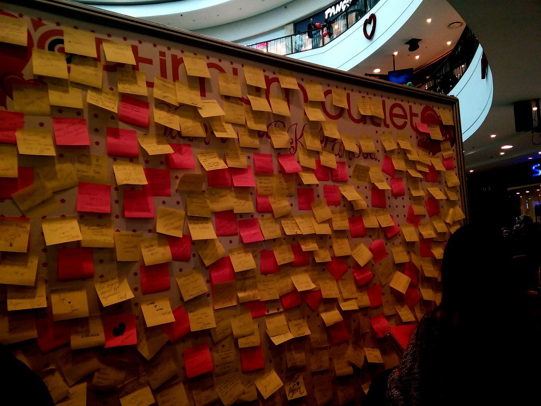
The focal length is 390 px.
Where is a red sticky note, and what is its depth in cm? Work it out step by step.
Pixel: (52, 333)
Edges: (36, 329), (69, 336)
Span in the image = √((69 - 36)² + (336 - 329)²) = 34 px
Real span ≈ 6.6 cm
Depth = focal length · real span / span in the image = 390 · 6.6 / 34 = 75.7 cm
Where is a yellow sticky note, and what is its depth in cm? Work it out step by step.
Pixel: (49, 63)
Edges: (32, 56), (67, 71)
Span in the image = √((67 - 32)² + (71 - 56)²) = 38 px
Real span ≈ 7.4 cm
Depth = focal length · real span / span in the image = 390 · 7.4 / 38 = 75.9 cm
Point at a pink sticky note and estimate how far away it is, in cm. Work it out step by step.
Pixel: (70, 131)
Edges: (52, 125), (90, 138)
Span in the image = √((90 - 52)² + (138 - 125)²) = 40 px
Real span ≈ 7.9 cm
Depth = focal length · real span / span in the image = 390 · 7.9 / 40 = 77.0 cm
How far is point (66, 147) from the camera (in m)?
0.78
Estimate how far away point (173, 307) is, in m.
0.86
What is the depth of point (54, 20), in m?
0.78
